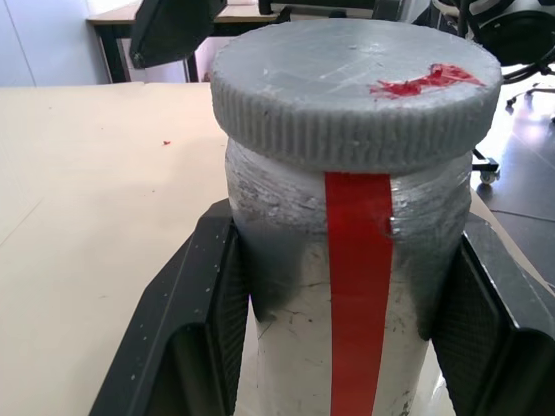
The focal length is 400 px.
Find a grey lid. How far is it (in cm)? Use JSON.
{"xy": [297, 94], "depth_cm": 5.6}
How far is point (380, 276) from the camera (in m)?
0.063
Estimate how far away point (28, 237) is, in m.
0.288
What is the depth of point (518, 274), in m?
0.064
